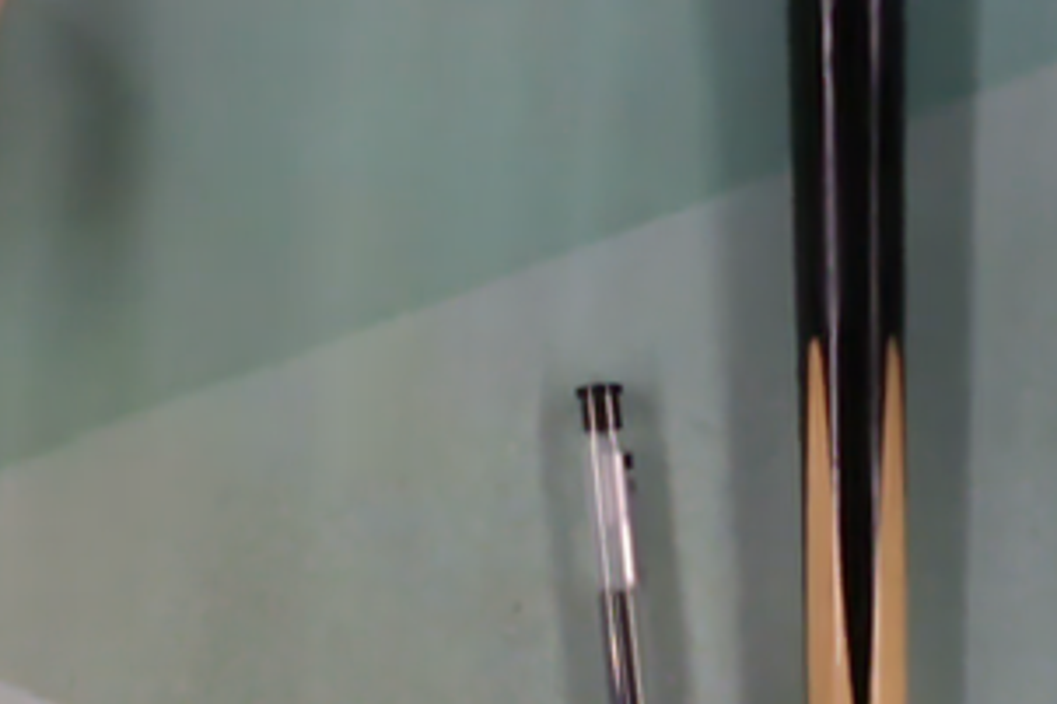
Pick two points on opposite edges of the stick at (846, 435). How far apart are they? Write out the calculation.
Physical size ≈ 1.6 cm
Edge pixels: (802, 436), (900, 435)
Size in the image = √((900 − 802)² + (436 − 435)²) = 98 px
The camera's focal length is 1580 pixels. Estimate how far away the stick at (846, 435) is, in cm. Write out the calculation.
Depth = focal length × physical size ÷ size in the image = 1580 × 1.6 ÷ 98 = 25.8 cm
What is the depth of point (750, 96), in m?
0.268
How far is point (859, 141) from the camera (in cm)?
25.4
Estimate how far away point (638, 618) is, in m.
0.274
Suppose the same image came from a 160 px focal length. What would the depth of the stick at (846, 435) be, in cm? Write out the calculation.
Depth = focal length × physical size ÷ size in the image = 160 × 1.6 ÷ 98 = 2.6 cm
